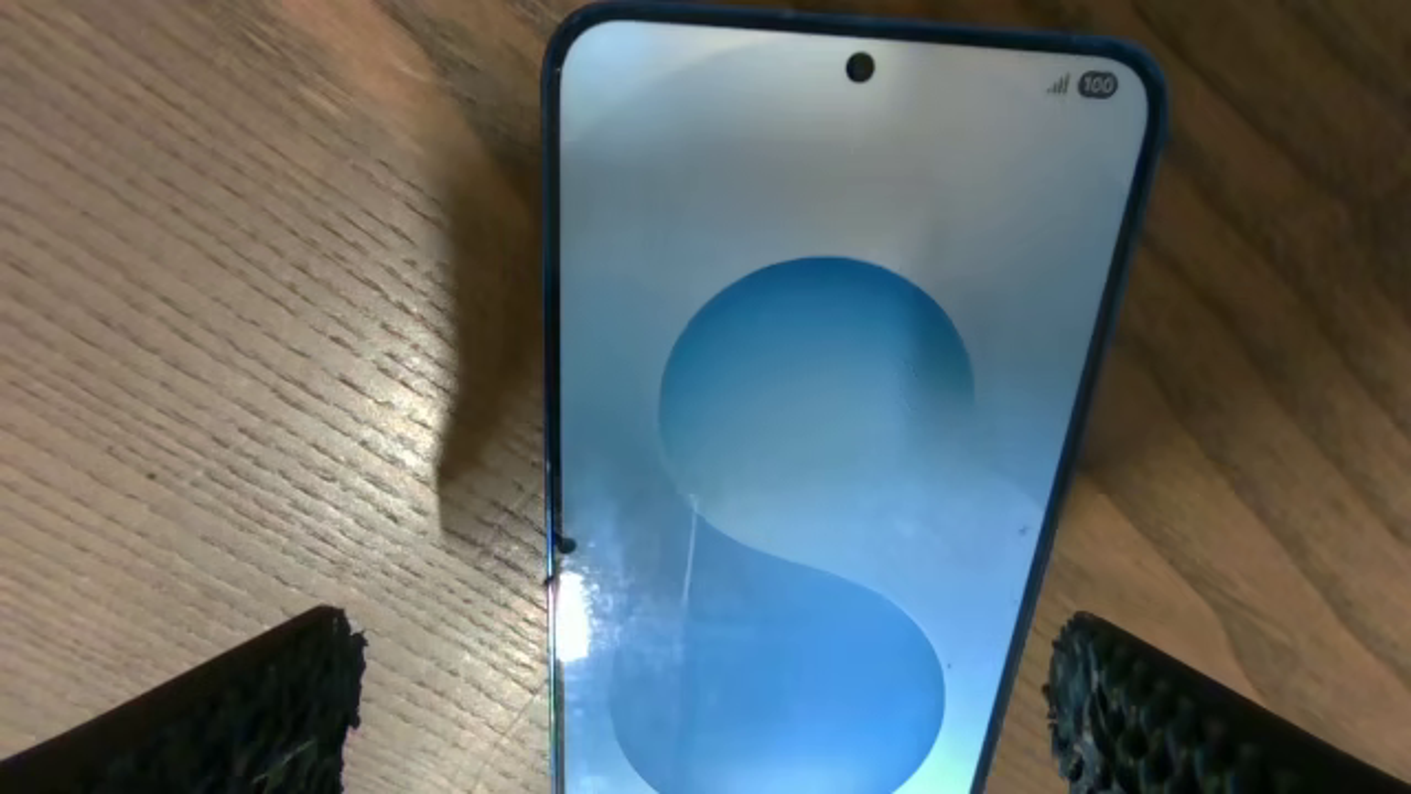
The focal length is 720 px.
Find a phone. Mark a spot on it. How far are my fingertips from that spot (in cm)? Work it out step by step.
Where the fingertips would meet: pixel (703, 651), depth ≈ 9.5 cm
Phone: pixel (845, 188), depth ≈ 9.1 cm
Ahead = object depth - fingertip depth = 9.1 - 9.5 = -0.4 cm
Right of the fingertips ≈ 1.8 cm
Down from the fingertips ≈ -6.0 cm
Distance = sqrt(ahead^2 + right^2 + down^2) = sqrt((-0.4)^2 + 1.8^2 + (-6.0)^2) = 6.3 cm
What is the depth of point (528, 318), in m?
0.105
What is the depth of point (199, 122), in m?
0.096
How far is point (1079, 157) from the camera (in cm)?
8.9
